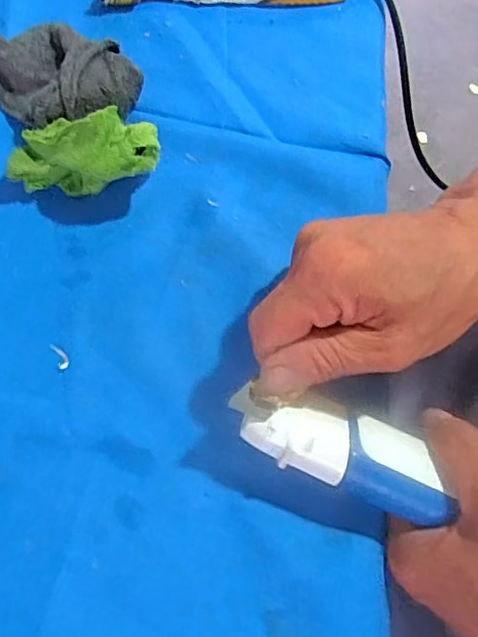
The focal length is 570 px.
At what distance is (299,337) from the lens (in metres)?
0.260

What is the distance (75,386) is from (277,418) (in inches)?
4.27

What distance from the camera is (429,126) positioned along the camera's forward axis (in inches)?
43.47

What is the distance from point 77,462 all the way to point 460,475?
17.6 cm

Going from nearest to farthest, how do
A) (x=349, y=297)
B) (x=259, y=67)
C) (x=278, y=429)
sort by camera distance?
(x=349, y=297)
(x=278, y=429)
(x=259, y=67)

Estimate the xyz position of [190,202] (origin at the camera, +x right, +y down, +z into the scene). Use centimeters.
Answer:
(-3.0, -7.1, 34.0)

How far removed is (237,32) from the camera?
1.266ft

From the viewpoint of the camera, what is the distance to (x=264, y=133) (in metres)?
0.359

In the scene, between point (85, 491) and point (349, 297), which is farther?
point (85, 491)

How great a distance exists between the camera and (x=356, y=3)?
0.397m

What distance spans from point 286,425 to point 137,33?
0.291 meters

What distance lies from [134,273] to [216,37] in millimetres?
190

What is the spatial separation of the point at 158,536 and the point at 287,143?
23.3 centimetres

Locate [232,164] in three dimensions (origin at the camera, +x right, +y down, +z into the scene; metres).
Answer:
(-0.004, -0.098, 0.351)

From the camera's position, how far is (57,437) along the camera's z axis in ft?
0.987

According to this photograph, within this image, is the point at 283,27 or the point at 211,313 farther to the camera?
the point at 283,27

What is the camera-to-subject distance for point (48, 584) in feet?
0.926

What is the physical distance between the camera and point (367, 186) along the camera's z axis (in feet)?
1.156

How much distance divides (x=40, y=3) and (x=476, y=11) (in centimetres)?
114.3

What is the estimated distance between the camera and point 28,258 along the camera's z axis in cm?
33.0

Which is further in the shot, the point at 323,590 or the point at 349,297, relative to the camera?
the point at 323,590

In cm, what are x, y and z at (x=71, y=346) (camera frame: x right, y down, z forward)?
(-9.1, 1.3, 31.5)

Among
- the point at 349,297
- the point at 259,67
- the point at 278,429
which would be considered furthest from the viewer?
the point at 259,67
